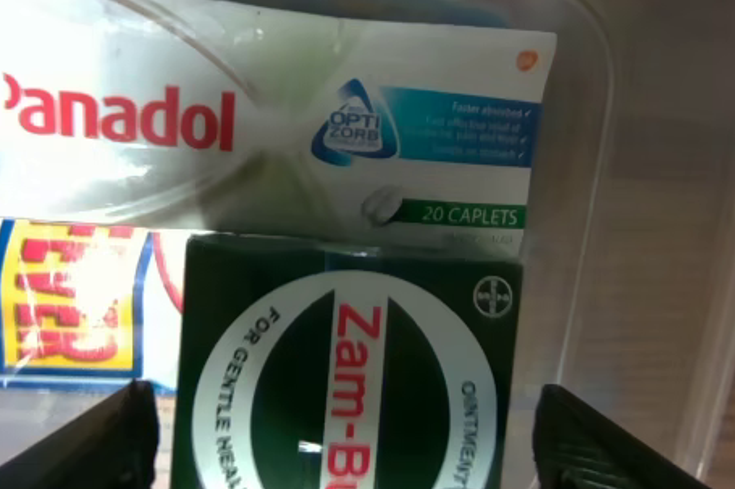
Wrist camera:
The lateral correction needed for the container seen at x=679, y=20 is to the right.
The forward distance from the fingertips along the gripper's axis to the container seen at x=679, y=20 is 11.1 cm.
